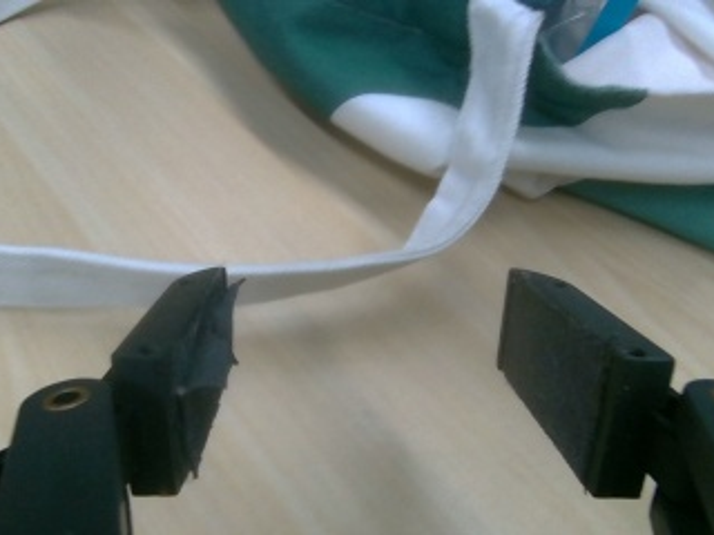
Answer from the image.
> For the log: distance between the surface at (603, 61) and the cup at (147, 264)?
No cup in view.
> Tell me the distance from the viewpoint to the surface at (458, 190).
Around 0.149 metres.
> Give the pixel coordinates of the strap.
(74, 273)
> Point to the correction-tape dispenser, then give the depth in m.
No correction-tape dispenser in this image.
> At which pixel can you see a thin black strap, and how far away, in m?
Can't see any thin black strap.
